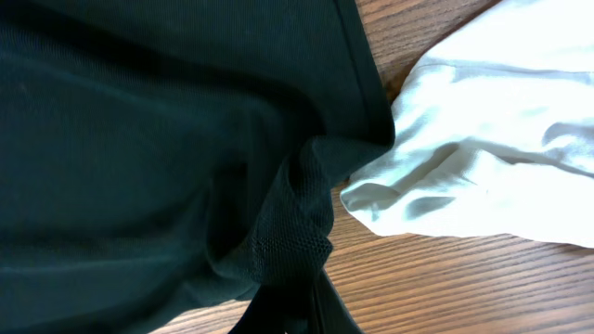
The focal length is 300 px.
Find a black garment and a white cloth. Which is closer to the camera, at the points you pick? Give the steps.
Black garment: at (195, 110), depth ~ 14.6 cm
White cloth: at (484, 173), depth ~ 12.6 cm
Compare the depths: 12.6 < 14.6
Answer: white cloth
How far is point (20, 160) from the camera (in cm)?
16.0
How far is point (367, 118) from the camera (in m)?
0.144
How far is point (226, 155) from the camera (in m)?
0.158
